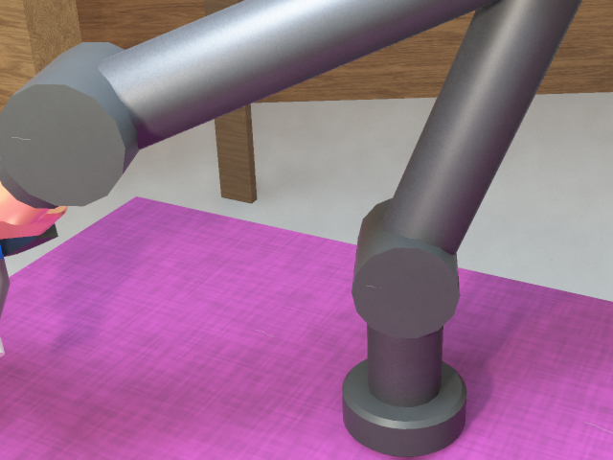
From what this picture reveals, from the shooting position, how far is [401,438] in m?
0.69

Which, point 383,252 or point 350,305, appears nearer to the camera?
point 383,252

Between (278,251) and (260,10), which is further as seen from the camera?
(278,251)

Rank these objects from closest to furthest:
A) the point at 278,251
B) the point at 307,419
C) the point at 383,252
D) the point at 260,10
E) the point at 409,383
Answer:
the point at 260,10
the point at 383,252
the point at 409,383
the point at 307,419
the point at 278,251

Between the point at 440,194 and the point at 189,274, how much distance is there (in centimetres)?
41.7

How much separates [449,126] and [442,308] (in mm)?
132

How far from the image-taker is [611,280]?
253.2cm

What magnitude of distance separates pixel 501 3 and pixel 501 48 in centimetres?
2.7

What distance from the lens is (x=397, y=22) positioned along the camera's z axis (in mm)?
536

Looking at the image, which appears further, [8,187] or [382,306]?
[382,306]

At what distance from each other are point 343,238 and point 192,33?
228.9 cm

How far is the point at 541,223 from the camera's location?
284.7 centimetres

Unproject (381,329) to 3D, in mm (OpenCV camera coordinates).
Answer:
(54, 72, 660)

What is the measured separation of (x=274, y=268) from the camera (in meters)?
0.97

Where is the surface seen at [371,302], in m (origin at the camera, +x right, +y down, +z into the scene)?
(0.046, 0.052, 0.650)

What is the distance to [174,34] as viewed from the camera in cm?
53.7

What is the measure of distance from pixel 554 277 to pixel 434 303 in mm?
2007

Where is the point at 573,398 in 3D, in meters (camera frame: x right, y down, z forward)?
(0.223, 0.141, 0.763)

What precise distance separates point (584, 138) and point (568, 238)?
0.82 m

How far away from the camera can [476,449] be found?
0.71 metres

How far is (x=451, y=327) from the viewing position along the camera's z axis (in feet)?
2.83

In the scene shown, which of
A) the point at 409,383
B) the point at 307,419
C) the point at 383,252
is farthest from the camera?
the point at 307,419

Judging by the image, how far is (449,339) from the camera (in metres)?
0.84
